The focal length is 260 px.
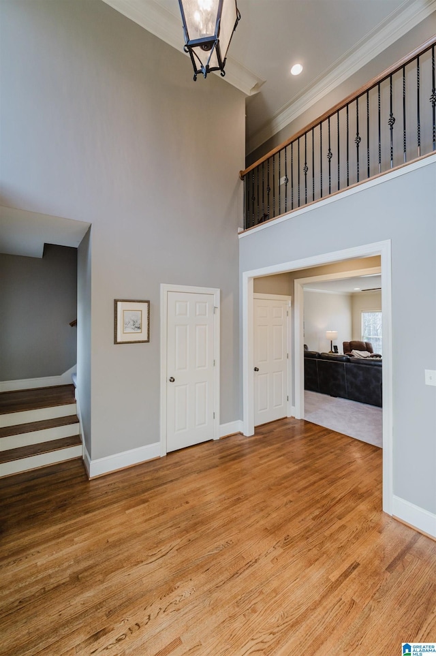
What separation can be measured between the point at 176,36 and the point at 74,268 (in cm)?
373

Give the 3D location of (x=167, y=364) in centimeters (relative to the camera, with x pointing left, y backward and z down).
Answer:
(63, -331, 46)

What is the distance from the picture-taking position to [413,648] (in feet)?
4.39

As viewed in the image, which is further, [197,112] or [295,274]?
[295,274]

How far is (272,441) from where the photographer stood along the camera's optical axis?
3.70 meters

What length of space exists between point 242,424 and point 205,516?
176cm

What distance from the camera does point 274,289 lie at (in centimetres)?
438

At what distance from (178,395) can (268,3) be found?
4.81 m

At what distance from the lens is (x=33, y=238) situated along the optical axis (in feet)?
11.0

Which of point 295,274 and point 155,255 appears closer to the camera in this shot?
point 155,255

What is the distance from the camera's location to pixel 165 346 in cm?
329

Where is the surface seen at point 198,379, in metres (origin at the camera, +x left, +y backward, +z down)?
(0.26, -3.58, 0.69)

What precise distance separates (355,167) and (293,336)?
2651 mm

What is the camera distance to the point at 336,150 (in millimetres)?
4023

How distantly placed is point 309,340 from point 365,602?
7918 millimetres

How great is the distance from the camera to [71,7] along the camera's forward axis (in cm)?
267

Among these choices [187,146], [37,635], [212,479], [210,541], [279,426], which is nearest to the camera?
[37,635]

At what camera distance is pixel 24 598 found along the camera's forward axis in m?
1.60

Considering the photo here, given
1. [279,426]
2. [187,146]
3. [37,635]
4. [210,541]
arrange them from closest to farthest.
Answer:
[37,635], [210,541], [187,146], [279,426]

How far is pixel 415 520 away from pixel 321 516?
2.34 ft

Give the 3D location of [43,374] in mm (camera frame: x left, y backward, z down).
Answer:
(3085, -4695, 821)

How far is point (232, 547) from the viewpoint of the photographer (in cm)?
195

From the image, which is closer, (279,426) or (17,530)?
(17,530)
